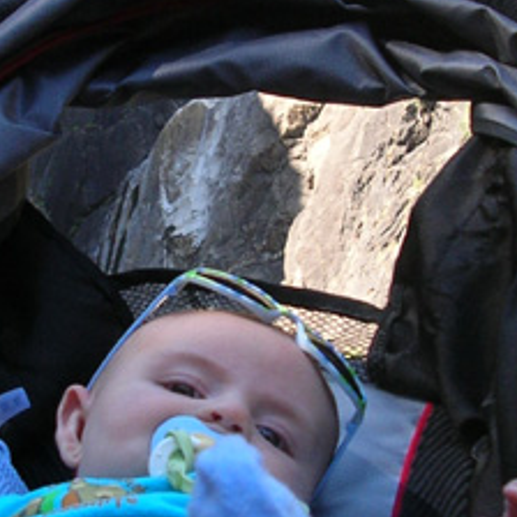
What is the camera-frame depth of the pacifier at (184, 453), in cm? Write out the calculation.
Edge pixels: (195, 418), (161, 484)
Actual size across the view ≈ 9.6 cm
Size in the image = √((195 − 161)² + (484 − 418)²) = 74 px
Focal length ≈ 1390 px
Depth = focal length × actual size / size in the image = 1390 × 9.6 / 74 = 180.3 cm
